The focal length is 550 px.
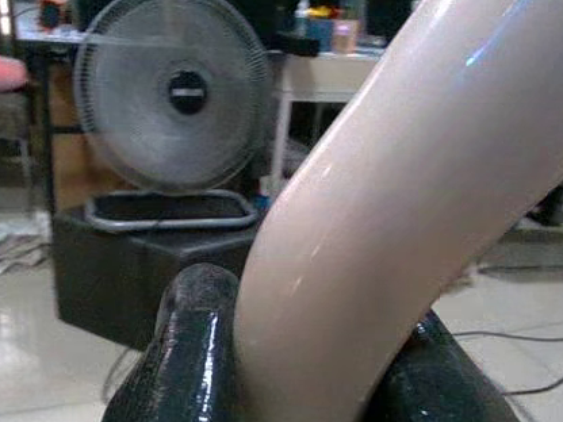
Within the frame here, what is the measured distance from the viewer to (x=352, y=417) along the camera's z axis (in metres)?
0.07

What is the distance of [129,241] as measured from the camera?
3.512 ft

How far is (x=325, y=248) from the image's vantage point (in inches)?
2.48

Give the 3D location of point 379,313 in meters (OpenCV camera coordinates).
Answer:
(0.011, 0.012, 0.062)

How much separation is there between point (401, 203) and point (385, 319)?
0.044 feet

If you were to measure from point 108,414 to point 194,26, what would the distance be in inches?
42.36

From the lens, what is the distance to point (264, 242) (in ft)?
0.23

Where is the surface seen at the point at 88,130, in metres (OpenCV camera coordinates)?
(-0.361, -0.150, 1.022)

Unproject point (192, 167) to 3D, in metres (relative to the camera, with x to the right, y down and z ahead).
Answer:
(-0.180, -0.087, 1.119)

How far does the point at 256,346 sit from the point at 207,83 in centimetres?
106.4

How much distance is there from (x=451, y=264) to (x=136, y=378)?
0.04 m

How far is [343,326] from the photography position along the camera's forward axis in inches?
2.47

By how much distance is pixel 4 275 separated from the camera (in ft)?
4.50

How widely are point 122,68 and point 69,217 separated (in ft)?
1.08

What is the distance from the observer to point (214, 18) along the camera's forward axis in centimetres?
108.4

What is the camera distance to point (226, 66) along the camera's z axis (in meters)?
1.10

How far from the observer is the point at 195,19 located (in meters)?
1.07
